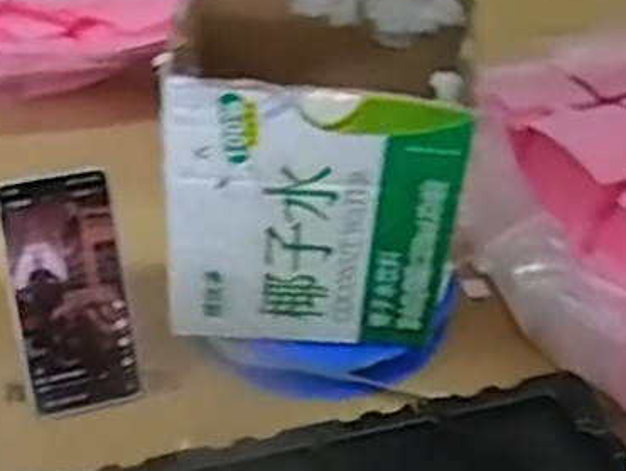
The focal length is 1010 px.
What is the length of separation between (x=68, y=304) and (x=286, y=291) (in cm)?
14.6

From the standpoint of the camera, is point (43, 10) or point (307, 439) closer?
point (307, 439)

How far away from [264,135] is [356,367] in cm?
20.5

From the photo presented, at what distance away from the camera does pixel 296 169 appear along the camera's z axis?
1.983 ft

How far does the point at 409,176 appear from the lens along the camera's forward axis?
1.983ft

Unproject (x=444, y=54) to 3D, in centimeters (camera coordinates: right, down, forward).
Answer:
(9.0, -12.3, 69.1)

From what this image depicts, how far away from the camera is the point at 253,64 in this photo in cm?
69.4

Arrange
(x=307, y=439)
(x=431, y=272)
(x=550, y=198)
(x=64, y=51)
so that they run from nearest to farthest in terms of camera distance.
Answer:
(x=307, y=439) < (x=431, y=272) < (x=550, y=198) < (x=64, y=51)

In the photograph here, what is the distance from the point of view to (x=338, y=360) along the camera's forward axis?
0.714 metres

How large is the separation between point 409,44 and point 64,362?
31.8 cm

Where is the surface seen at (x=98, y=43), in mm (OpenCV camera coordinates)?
(-195, -175, 910)

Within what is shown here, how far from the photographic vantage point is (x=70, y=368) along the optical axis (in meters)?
0.678

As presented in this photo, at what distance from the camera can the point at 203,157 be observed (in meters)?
0.596

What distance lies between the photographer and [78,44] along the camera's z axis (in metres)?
0.903

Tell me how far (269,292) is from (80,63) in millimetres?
370

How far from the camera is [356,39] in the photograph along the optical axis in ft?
2.244

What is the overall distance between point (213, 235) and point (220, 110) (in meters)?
0.095

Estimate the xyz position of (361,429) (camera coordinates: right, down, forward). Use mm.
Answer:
(30, 119, 617)

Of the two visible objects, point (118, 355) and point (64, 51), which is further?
point (64, 51)

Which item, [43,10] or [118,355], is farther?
[43,10]

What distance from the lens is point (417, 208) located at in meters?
0.623

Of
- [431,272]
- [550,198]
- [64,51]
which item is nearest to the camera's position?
[431,272]

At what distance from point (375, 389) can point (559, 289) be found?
16.1 cm
